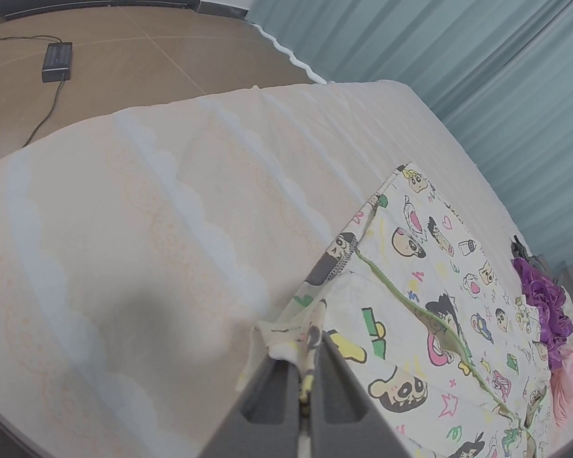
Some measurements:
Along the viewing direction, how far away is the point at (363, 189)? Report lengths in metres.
0.238
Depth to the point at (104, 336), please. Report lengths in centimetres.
7.8
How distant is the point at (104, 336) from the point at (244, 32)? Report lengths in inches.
77.4
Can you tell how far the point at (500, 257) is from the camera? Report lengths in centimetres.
45.5
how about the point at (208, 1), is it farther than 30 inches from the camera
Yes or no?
Yes
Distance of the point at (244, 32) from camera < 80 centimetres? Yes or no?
No
